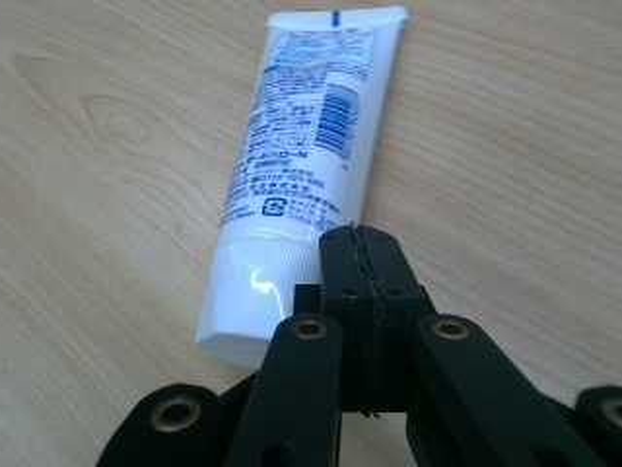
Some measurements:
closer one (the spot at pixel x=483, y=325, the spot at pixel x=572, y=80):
spot at pixel x=483, y=325
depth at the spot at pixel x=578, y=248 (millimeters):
135
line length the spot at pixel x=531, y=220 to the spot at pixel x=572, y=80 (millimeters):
67
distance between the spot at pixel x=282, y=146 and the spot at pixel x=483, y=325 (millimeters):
83
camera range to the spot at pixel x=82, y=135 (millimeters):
187
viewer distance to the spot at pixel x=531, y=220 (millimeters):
142
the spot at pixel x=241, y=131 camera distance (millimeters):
175
